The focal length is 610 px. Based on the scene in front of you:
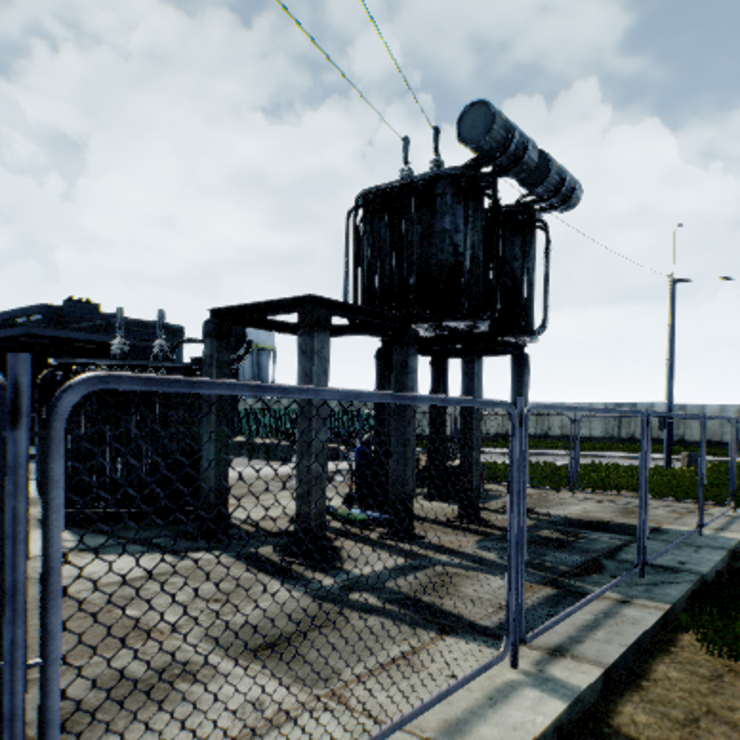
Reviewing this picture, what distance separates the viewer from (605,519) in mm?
12157

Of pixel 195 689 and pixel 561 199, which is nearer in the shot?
pixel 195 689

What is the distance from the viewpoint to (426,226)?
1189 centimetres

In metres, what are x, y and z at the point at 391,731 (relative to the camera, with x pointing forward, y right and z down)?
(3.46, 0.13, 2.16)

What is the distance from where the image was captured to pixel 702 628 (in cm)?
586

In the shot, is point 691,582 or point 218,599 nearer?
point 218,599

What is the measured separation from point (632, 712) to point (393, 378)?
644 centimetres

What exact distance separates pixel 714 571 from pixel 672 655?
364 cm

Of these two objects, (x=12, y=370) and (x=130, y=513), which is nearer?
(x=12, y=370)

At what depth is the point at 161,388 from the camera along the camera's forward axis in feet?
7.93

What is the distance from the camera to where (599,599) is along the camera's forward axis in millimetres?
6656

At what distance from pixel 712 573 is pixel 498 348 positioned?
581cm

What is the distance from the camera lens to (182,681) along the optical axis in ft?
14.6

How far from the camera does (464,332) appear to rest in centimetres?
1221

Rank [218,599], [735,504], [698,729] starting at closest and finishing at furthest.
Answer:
[698,729]
[218,599]
[735,504]

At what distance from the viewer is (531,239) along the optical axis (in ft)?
44.7

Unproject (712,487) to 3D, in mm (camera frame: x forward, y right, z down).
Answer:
(15970, 9252, 3211)

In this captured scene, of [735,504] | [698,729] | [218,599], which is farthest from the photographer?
[735,504]

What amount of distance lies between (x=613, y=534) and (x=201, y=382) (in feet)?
32.4

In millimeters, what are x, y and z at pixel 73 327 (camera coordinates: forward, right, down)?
(38260, -18071, -2426)

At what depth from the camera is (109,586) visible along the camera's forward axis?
695 centimetres

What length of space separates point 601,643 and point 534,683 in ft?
3.93

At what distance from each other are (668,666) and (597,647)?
69 cm
